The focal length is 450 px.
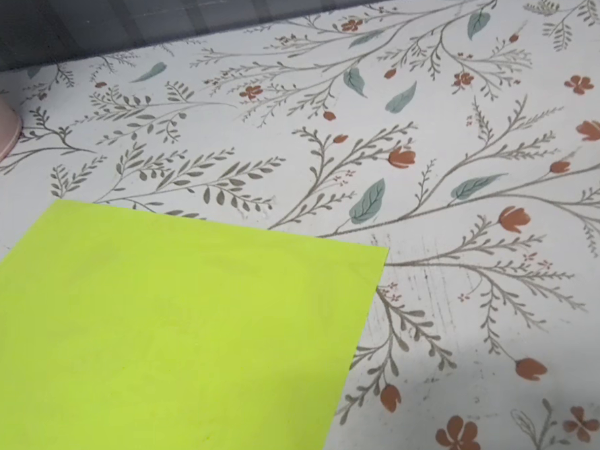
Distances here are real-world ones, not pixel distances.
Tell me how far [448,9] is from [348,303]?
9.67 inches

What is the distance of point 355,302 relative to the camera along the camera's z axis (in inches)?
8.16

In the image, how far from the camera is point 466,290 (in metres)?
0.19

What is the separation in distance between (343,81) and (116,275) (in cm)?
17.5

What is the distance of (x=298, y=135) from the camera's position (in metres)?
0.29

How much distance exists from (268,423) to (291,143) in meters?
0.16

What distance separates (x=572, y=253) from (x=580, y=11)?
204 mm

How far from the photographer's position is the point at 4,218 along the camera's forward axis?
31.6cm

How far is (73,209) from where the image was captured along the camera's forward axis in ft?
1.00

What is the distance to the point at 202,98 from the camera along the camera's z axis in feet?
1.14

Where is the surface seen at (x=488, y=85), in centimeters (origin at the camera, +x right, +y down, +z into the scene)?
(12.0, -8.2, 27.7)

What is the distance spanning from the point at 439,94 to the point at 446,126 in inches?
1.20

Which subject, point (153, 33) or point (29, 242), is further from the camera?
point (153, 33)

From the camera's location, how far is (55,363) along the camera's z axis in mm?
237

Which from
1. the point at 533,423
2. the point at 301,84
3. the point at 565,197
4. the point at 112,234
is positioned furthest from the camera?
the point at 301,84

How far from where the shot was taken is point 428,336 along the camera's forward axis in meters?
0.18

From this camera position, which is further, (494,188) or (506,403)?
(494,188)

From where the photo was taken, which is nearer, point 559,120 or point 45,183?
point 559,120

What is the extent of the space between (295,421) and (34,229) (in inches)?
7.77

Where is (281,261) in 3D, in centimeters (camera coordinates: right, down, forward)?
(-0.7, 1.8, 23.6)

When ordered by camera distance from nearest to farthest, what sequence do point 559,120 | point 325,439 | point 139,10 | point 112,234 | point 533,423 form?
point 533,423
point 325,439
point 559,120
point 112,234
point 139,10

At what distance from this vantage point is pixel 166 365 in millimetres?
217

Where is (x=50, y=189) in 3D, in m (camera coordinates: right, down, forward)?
(-0.142, -0.016, 0.323)
